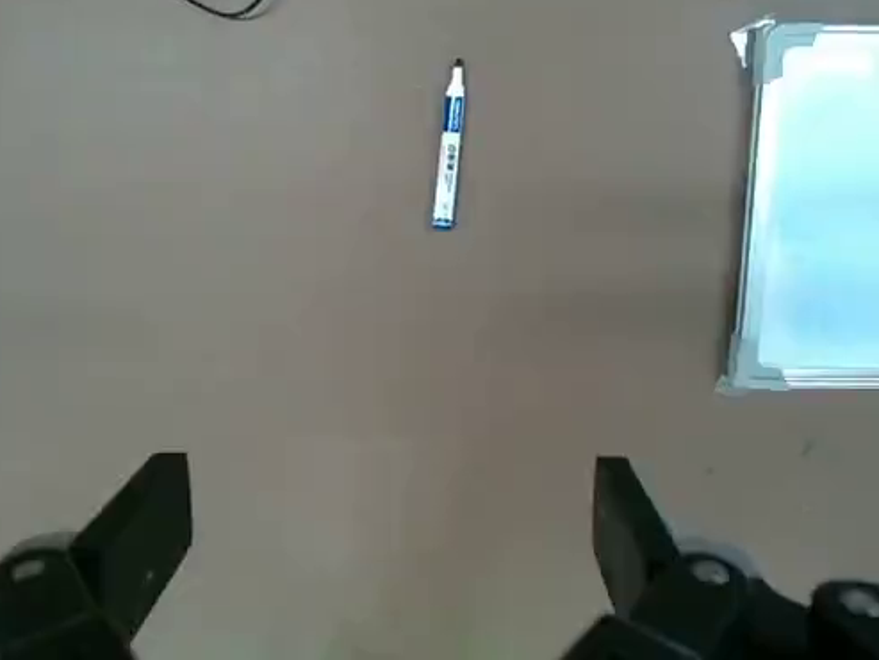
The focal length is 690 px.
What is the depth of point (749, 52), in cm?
54.5
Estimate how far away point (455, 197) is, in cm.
57.1
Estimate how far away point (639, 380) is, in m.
0.591
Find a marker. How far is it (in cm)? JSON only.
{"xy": [455, 93], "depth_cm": 55.1}
